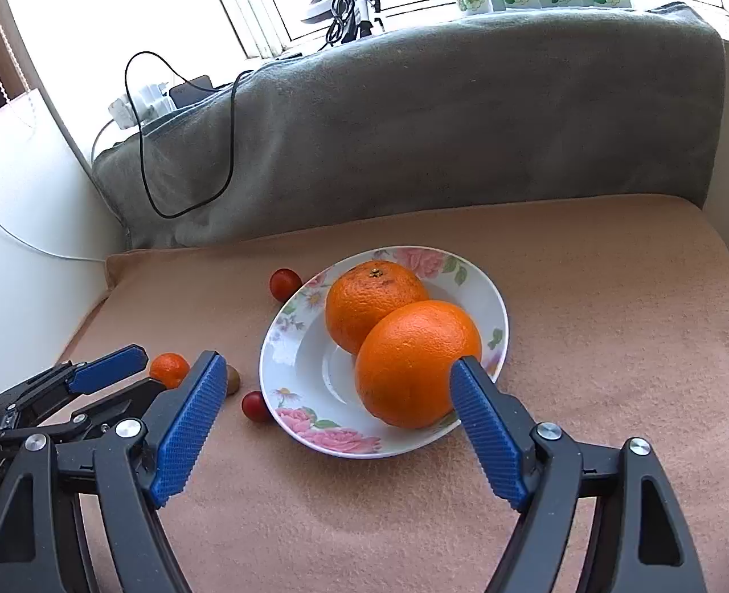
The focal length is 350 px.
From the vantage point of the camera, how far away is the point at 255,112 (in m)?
0.296

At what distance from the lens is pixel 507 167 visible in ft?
0.932

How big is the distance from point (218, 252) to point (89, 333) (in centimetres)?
26.6

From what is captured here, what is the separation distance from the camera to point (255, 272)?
15.34 inches

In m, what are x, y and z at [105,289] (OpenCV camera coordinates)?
(-0.445, -0.002, 0.487)

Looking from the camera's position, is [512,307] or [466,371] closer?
[466,371]

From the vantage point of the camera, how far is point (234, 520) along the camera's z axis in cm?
19.3

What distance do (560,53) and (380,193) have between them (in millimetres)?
215

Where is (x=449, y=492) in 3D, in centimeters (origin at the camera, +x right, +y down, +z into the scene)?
(5.0, 11.3, 17.6)

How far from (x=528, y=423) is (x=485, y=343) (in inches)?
5.49

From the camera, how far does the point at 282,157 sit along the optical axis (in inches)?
12.14

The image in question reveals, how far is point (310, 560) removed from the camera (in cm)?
16.4

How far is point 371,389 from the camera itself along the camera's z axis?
17.7 centimetres

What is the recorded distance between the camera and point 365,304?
8.83 inches

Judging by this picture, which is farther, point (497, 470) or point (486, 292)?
point (486, 292)

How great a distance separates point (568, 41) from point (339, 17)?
0.812 ft

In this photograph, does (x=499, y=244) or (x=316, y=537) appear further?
(x=499, y=244)

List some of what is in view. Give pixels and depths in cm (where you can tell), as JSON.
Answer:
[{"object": "small mandarin", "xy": [170, 368], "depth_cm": 28.2}, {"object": "cherry tomato", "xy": [255, 405], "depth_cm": 24.3}, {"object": "brown small fruit", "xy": [234, 377]}, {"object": "floral plate", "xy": [298, 377], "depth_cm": 25.2}]
